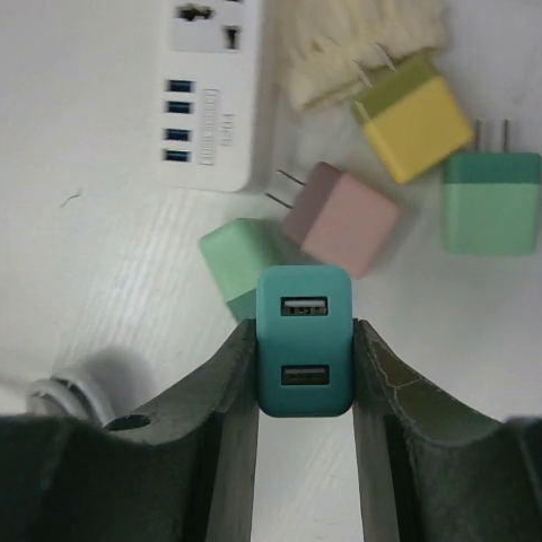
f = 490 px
Question: After a horizontal flip of the image, would the yellow plug at column 413, row 123 sit on the right side of the pale green plug at column 239, row 254?
Answer: No

Question: With columns numbered from the left edge, is the column shift that would bring the yellow plug at column 413, row 123 to the centre positive or negative?
Answer: Negative

Question: To widen the gap between the pale green plug at column 239, row 254 and the pink plug at column 341, row 220 by moving only the pale green plug at column 239, row 254, should it be shoved left or right in the image?
Answer: Left

Question: If a loop walks image rows from top to bottom, which of the pale green plug at column 239, row 254 or the white power strip does it hit first?
Answer: The white power strip

Question: If I tell someone standing where the camera is to look right of the pink plug at column 341, row 220 to find the white power strip, is that correct advice?
Answer: No

Question: Suppose the image is a map with north at the top. Is the white power strip north of the pale green plug at column 239, row 254?
Answer: Yes

